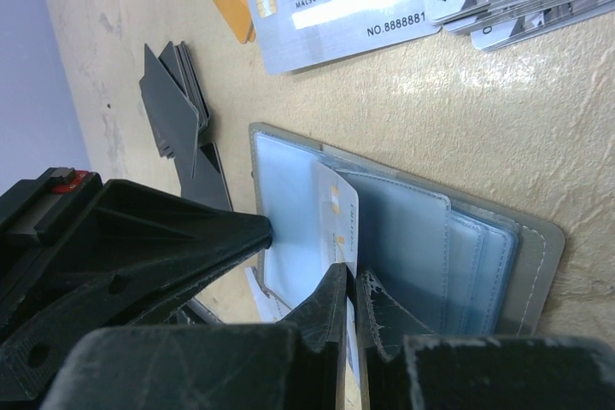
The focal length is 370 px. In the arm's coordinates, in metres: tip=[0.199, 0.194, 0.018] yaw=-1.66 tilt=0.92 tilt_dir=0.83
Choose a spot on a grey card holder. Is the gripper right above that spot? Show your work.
Grey card holder: pixel (461, 255)
Going straight down, the gripper lands at: (379, 264)
Gap right in the picture ≈ 0.041 m
Gap up in the picture ≈ 0.020 m
Picture right, in the arm's axes = (cos(yaw), sin(yaw)) = (cos(-1.66), sin(-1.66)) = (-0.089, -0.996)
Picture up, in the arm's axes = (-sin(yaw), cos(yaw)) = (0.996, -0.089)
Move = gap right × picture right + gap up × picture up = 0.041 × (-0.089, -0.996) + 0.020 × (0.996, -0.089) = (0.016, -0.043) m
New position = tip + move = (0.199, 0.194) + (0.016, -0.043) = (0.215, 0.151) m
Length of the move = √(0.016² + (-0.043)²) = 0.046 m
Lined up (within 0.02 m)? 0.046 ≥ 0.02, so no
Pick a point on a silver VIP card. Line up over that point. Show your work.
Silver VIP card: pixel (313, 32)
Going straight down, the gripper lands at: (379, 264)
Gap right in the picture ≈ -0.025 m
Gap up in the picture ≈ 0.092 m
Picture right, in the arm's axes = (cos(yaw), sin(yaw)) = (cos(-1.66), sin(-1.66)) = (-0.089, -0.996)
Picture up, in the arm's axes = (-sin(yaw), cos(yaw)) = (0.996, -0.089)
Move = gap right × picture right + gap up × picture up = -0.025 × (-0.089, -0.996) + 0.092 × (0.996, -0.089) = (0.094, 0.017) m
New position = tip + move = (0.199, 0.194) + (0.094, 0.017) = (0.293, 0.211) m
Length of the move = √(0.094² + 0.017²) = 0.096 m
Lined up before moving (within 0.02 m)? 0.096 ≥ 0.02, so no
